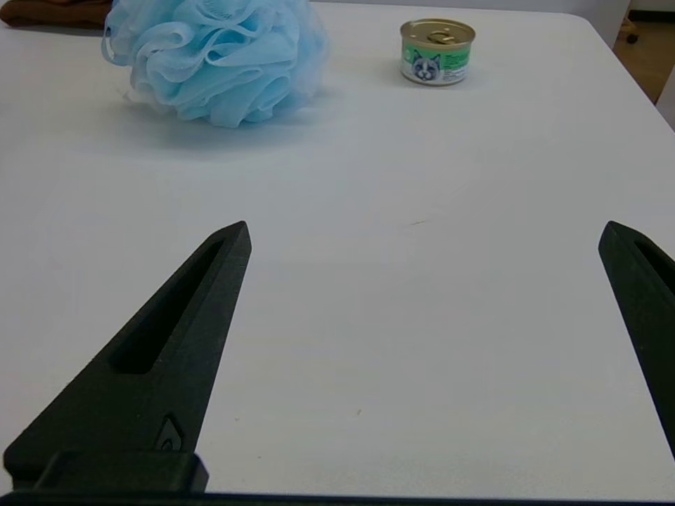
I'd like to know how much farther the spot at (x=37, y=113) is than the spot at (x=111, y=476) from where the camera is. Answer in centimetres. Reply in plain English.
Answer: The offset in depth of the spot at (x=37, y=113) relative to the spot at (x=111, y=476) is 37.1 centimetres.
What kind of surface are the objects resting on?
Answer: They are resting on a plain white tabletop.
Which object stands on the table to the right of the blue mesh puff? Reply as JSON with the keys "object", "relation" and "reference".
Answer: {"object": "small tin can", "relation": "right of", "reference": "blue mesh puff"}
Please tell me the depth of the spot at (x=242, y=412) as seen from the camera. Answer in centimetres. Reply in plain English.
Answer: The distance between the lens and the spot at (x=242, y=412) is 22.8 centimetres.
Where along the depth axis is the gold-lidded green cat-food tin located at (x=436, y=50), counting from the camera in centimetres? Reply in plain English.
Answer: The distance between the lens and the gold-lidded green cat-food tin located at (x=436, y=50) is 43.9 centimetres.
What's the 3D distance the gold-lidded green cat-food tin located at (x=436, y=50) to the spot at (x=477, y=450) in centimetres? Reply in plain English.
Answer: distance from the gold-lidded green cat-food tin located at (x=436, y=50) to the spot at (x=477, y=450) is roughly 37.4 centimetres
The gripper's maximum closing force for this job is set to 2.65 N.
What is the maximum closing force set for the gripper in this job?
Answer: The maximum closing force is set to 2.65 N.
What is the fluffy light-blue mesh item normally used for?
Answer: It is normally used for lathering soap and scrubbing the body in the bath or shower.
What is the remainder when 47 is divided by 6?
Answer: The remainder is 5.
